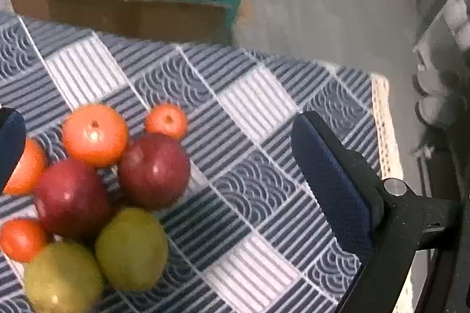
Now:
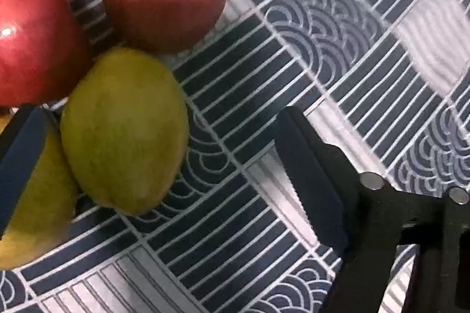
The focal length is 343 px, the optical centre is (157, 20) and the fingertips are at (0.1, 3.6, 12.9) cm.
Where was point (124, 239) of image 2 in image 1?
out of view
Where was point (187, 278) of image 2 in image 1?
out of view
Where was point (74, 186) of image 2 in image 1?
[103, 279]
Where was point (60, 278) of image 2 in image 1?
out of view
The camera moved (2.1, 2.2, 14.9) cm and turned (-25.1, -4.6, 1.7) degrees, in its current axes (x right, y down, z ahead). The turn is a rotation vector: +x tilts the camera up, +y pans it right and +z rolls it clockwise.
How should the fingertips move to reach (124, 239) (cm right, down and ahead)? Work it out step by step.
In image 1: out of view, so can't triangulate
Estimated depth ≈ 16.5 cm
Right of the camera ≈ -1.9 cm
Down from the camera ≈ 12.5 cm
From the fingertips = (right, down, depth) − fingertips = (-1.9, 12.5, 16.5) − (0.1, 3.6, 12.9) = (-2.0, 8.9, 3.6) cm
Between the fingers? no
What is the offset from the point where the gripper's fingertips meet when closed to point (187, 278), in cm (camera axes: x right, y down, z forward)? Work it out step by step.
In image 1: out of view, so can't triangulate
Estimated depth ≈ 15.4 cm
Right of the camera ≈ 1.7 cm
Down from the camera ≈ 14.8 cm
From the fingertips = (right, down, depth) − fingertips = (1.7, 14.8, 15.4) − (0.1, 3.6, 12.9) = (1.6, 11.2, 2.5) cm
Between the fingers? no
